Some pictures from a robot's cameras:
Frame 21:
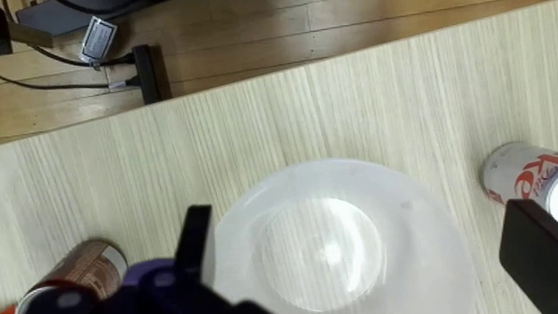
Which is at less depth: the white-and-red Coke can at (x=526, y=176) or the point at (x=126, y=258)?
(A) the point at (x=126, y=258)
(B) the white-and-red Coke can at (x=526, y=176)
(B)

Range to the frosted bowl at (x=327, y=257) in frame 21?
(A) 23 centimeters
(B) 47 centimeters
(B)

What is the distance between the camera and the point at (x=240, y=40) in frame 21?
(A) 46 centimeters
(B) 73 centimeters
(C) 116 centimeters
(C)

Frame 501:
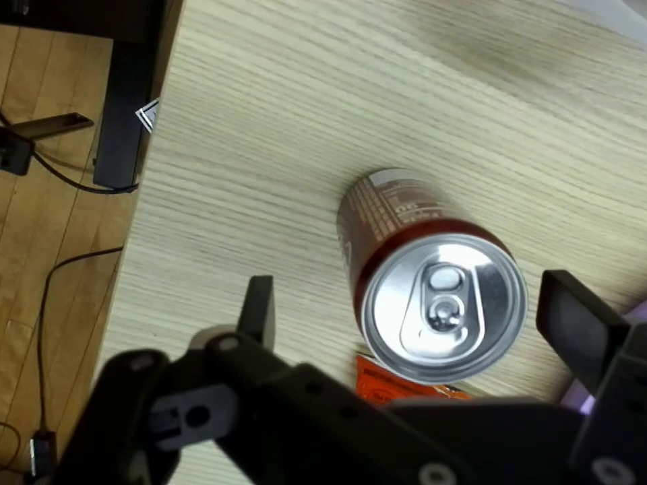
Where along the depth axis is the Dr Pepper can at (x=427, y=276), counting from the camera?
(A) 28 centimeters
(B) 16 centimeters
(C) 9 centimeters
(B)

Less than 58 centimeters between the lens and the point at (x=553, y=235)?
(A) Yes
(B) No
(A)

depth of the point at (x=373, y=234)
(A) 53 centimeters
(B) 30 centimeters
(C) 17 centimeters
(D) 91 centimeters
(C)

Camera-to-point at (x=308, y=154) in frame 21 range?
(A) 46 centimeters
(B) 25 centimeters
(A)

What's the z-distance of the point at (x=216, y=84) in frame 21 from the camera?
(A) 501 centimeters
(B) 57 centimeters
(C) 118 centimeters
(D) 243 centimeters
(C)

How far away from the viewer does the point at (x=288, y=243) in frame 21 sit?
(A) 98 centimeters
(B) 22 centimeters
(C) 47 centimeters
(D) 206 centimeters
(C)

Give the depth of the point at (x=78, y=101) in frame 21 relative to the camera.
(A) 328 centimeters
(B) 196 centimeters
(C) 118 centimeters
(C)

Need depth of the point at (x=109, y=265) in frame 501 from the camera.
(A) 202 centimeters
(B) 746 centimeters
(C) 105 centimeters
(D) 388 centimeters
(C)

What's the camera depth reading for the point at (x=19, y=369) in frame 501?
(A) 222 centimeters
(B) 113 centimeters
(B)

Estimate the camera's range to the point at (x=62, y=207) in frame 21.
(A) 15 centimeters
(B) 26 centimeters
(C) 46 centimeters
(C)

